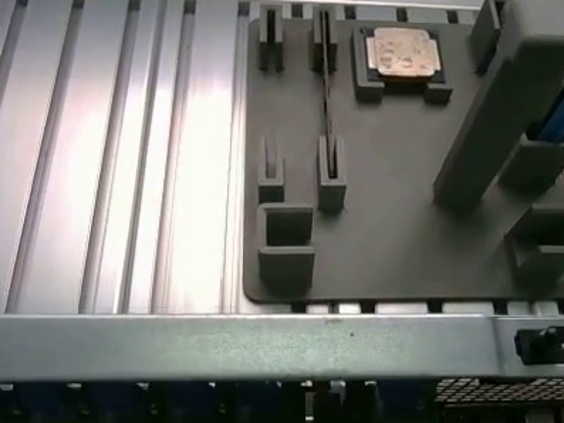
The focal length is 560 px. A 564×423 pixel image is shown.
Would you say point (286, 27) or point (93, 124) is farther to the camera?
point (286, 27)

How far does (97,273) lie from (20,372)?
0.676ft

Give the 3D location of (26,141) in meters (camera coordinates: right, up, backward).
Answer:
(-0.165, 0.045, -0.382)

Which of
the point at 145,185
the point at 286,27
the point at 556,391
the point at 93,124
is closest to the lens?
the point at 556,391

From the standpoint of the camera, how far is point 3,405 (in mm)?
163

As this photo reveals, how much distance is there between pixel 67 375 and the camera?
0.428 feet

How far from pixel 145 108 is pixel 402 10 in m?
0.216

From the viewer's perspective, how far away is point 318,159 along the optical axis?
346 millimetres

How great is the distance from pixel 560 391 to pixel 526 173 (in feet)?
0.555

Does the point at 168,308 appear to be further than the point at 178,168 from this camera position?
No

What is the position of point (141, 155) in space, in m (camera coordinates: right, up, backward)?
(-0.091, 0.036, -0.378)

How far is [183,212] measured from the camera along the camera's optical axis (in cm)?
35.5

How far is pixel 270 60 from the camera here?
1.347 ft

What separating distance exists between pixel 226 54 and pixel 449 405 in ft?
0.978

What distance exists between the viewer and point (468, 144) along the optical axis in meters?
0.300

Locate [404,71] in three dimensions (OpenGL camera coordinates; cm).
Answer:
(8.4, 9.5, -38.9)

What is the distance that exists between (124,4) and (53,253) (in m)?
0.215

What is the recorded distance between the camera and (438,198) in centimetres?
34.9

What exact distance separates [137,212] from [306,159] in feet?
0.366

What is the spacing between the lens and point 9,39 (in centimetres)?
43.2

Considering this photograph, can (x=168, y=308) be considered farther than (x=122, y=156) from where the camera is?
No

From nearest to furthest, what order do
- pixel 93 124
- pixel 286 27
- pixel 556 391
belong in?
pixel 556 391 → pixel 93 124 → pixel 286 27

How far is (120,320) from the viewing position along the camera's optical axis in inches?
5.40
